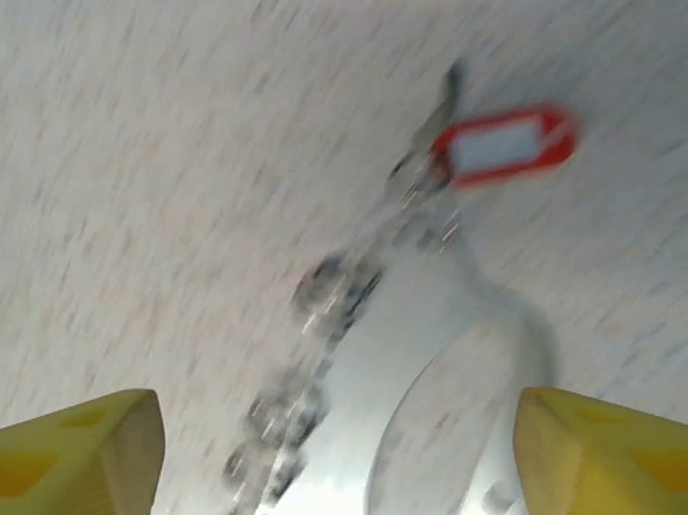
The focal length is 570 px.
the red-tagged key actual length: 5.0 cm
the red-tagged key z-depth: 20.3 cm
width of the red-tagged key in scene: 2.4 cm
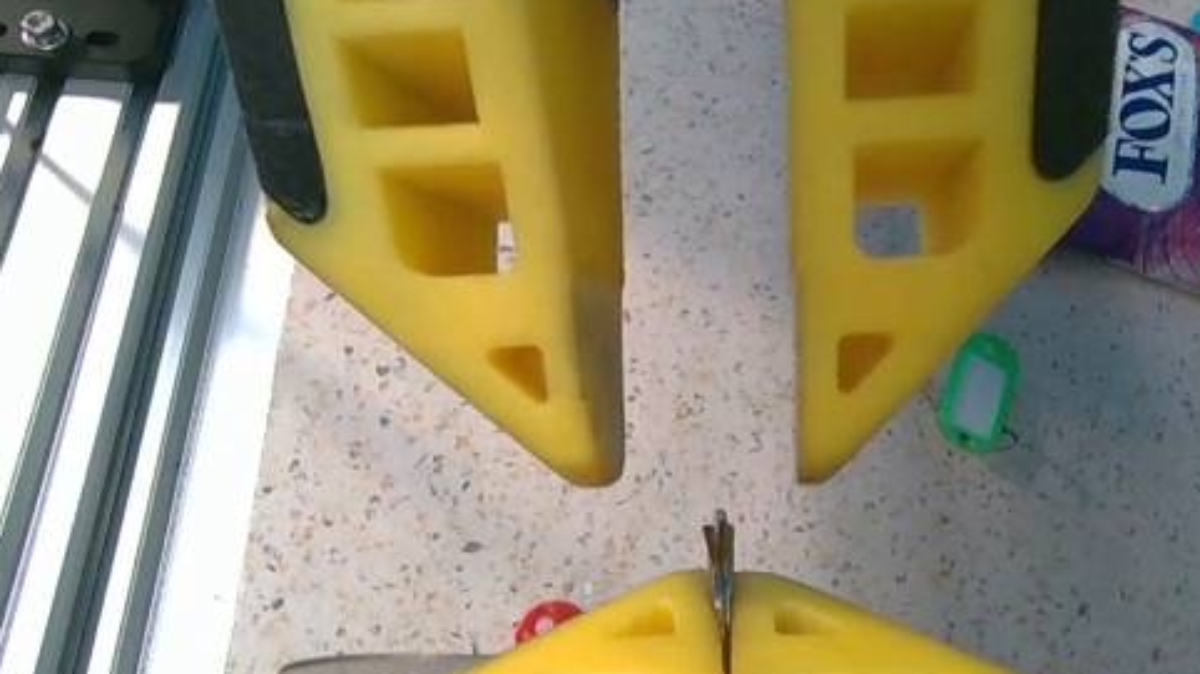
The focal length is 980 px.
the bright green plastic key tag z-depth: 33.5 cm
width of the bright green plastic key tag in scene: 2.6 cm
